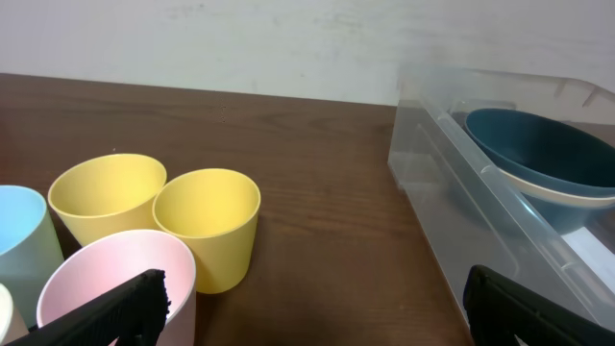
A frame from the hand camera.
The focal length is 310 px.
The width of the yellow cup at (208, 202) is 6.3 cm.
The object referred to as the yellow cup at (208, 202) is roughly 9.5 cm long.
In this image, the depth of the yellow cup at (208, 202) is roughly 27.4 cm.
